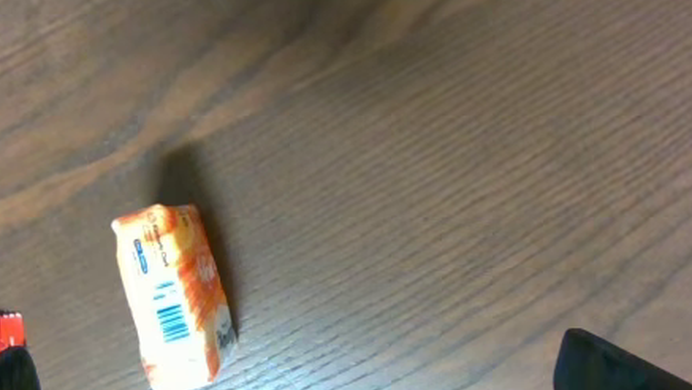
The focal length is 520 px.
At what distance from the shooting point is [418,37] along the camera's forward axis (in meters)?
0.258

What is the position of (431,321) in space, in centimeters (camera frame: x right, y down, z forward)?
(4.0, 6.1, 25.5)

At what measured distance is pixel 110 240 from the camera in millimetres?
250

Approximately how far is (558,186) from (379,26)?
11.6 centimetres

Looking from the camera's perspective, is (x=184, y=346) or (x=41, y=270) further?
(x=41, y=270)

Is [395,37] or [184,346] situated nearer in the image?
[184,346]

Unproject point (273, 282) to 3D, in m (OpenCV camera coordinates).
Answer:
(-0.037, 0.043, 0.252)

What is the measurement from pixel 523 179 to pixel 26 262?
25.3 cm

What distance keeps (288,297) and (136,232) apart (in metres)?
0.085

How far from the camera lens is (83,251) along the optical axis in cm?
24.9

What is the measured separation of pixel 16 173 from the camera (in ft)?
0.815

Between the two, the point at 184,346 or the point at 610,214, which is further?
the point at 610,214

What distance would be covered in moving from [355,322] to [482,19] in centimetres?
16.0

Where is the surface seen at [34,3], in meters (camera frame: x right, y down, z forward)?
(-0.164, -0.100, 0.251)

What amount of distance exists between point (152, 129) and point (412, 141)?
130 mm

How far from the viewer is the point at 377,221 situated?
10.03 inches

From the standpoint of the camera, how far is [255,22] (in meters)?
0.255

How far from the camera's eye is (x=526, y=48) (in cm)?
26.0

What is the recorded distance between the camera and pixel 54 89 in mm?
250

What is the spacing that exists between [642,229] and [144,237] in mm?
228

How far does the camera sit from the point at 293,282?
0.829 feet
